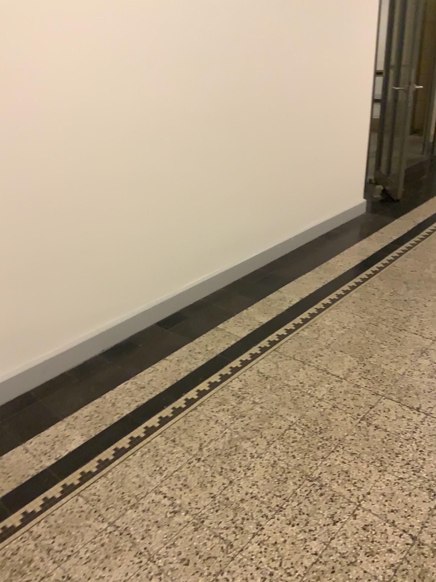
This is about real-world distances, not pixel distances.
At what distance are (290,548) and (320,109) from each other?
9.99 ft

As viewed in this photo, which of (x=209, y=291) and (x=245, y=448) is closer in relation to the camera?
(x=245, y=448)

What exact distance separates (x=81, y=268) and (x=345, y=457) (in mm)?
1515

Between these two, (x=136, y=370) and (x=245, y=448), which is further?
(x=136, y=370)

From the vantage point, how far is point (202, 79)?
271cm

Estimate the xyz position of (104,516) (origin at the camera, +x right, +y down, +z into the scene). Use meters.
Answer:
(-0.39, 0.80, 1.69)

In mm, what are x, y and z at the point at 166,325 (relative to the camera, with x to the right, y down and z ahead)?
(-304, 240, 2877)

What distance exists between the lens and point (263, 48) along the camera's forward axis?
3.00 meters

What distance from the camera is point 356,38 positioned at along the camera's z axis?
3.74m

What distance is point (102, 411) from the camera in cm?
219

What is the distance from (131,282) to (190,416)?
0.92 meters

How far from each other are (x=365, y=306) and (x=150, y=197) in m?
1.45

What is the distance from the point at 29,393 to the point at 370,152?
11.7 feet

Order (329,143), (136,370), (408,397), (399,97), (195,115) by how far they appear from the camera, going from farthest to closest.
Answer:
(399,97) → (329,143) → (195,115) → (136,370) → (408,397)

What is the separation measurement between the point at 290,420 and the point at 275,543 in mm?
582

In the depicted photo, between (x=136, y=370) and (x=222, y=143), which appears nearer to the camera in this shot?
(x=136, y=370)

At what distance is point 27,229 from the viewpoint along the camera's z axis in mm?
2189

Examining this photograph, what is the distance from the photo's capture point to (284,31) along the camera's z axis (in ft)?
10.2

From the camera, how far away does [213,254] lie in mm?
3193

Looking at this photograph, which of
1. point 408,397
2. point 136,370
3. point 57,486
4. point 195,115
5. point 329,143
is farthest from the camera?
point 329,143

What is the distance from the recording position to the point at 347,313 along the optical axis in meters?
2.91

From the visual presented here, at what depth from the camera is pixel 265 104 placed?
317 centimetres

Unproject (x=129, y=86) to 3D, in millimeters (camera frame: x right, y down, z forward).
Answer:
(-427, -966, 2369)
